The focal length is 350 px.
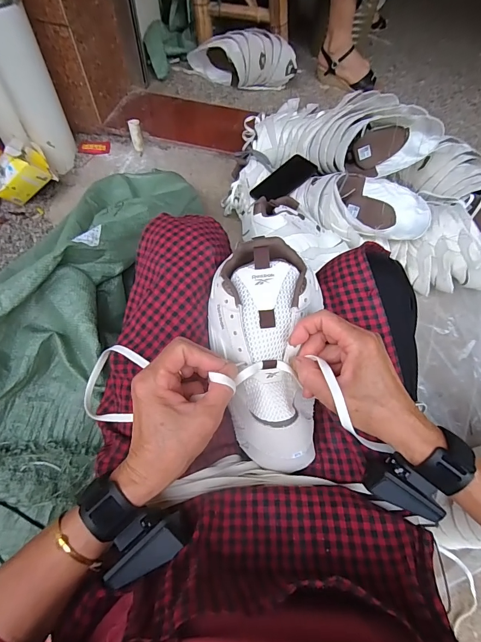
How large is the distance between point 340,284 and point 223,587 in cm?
30.0

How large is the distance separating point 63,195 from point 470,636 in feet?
4.47

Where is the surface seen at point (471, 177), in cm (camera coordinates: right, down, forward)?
(52.4, -32.5, 78.3)

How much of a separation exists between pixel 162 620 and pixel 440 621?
187mm

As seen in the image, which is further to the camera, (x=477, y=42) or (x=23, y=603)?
(x=477, y=42)

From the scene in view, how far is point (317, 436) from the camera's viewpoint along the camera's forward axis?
37.4cm

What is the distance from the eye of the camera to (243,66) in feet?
3.42

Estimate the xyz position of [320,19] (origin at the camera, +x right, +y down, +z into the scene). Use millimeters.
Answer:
(267, -1006, 1153)

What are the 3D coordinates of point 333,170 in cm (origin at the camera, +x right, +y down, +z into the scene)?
(21.4, -34.8, 80.0)

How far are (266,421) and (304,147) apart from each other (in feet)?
2.40

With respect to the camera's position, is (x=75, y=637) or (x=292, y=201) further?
(x=292, y=201)

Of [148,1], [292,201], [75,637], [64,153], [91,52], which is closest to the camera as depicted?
[75,637]

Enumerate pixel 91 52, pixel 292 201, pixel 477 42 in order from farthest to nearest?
pixel 477 42 → pixel 91 52 → pixel 292 201

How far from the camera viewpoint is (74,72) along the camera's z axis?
895 millimetres

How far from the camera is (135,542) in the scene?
281 mm

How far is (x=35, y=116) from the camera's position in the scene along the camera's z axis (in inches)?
35.20

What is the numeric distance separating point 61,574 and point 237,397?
0.641 feet

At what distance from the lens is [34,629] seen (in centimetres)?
25.5

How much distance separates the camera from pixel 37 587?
25.5 centimetres

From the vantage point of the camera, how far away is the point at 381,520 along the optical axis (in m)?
0.30

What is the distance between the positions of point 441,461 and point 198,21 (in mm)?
1372

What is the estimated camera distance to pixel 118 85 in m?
1.03

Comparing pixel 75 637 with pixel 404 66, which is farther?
pixel 404 66
